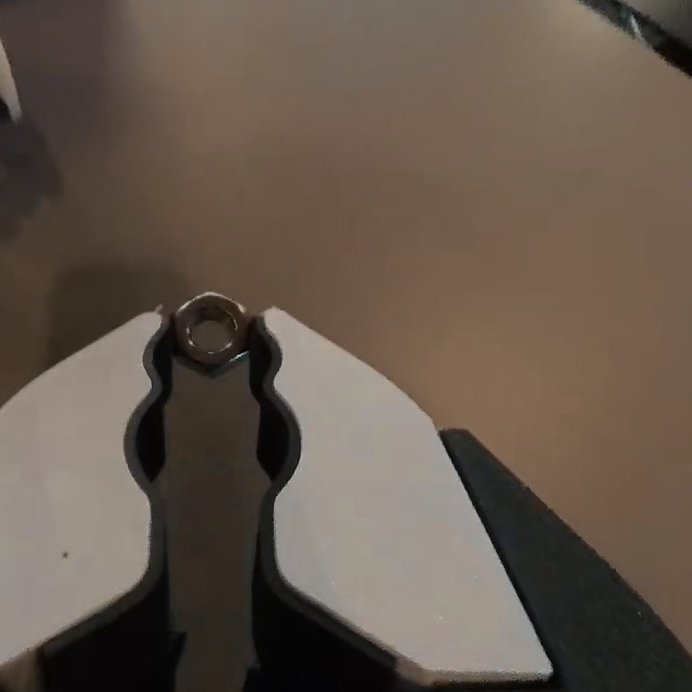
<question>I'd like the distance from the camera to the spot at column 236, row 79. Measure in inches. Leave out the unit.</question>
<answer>11.4</answer>
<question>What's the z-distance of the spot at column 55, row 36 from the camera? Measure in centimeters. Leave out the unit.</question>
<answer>28.2</answer>
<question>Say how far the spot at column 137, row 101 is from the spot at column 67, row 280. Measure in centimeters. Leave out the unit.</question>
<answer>10.2</answer>
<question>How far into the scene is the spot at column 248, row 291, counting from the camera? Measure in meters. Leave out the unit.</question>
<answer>0.223</answer>
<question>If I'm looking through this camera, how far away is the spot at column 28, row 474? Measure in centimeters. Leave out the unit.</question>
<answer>7.6</answer>
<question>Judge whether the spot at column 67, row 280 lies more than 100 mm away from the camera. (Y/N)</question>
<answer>Y.</answer>
